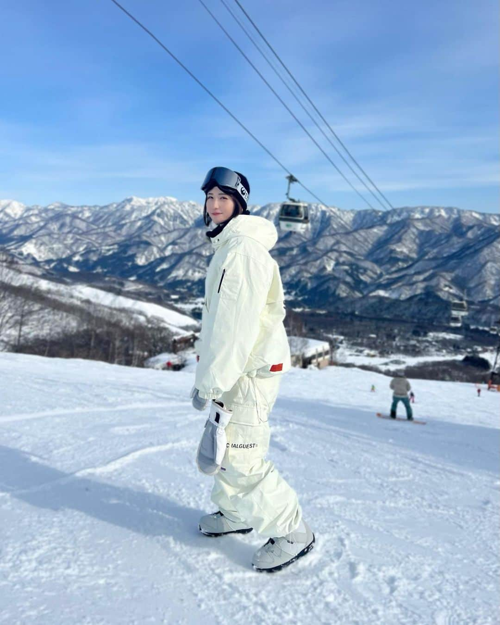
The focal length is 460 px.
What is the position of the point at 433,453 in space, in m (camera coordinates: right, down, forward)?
(2.43, 1.87, 6.08)

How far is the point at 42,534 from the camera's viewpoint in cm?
238

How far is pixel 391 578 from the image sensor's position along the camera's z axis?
92.0 inches

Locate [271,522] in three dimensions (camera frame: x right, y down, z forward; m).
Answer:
(0.11, 1.06, 2.31)

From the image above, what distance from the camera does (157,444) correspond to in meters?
4.43

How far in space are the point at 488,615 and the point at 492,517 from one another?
150 centimetres

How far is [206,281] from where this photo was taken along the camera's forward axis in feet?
7.85

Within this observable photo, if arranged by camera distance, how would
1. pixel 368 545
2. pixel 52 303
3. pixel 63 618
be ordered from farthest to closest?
1. pixel 52 303
2. pixel 368 545
3. pixel 63 618

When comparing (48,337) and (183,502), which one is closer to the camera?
(183,502)

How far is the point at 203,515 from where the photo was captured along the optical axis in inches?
114

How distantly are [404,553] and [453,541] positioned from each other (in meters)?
0.45

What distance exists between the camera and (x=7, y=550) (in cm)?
218

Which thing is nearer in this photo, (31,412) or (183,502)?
(183,502)

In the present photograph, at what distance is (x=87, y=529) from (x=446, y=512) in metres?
2.54

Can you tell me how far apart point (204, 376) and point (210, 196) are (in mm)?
1013

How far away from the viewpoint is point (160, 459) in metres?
3.96

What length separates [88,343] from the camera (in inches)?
2469

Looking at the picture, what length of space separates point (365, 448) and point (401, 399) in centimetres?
577

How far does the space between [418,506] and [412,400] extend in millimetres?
12591

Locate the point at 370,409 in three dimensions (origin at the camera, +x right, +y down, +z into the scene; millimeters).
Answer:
(3346, 2691, 12703)

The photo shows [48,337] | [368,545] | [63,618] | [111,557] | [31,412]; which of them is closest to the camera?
[63,618]

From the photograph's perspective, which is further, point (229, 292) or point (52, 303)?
point (52, 303)

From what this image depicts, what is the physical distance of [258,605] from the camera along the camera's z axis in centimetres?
200
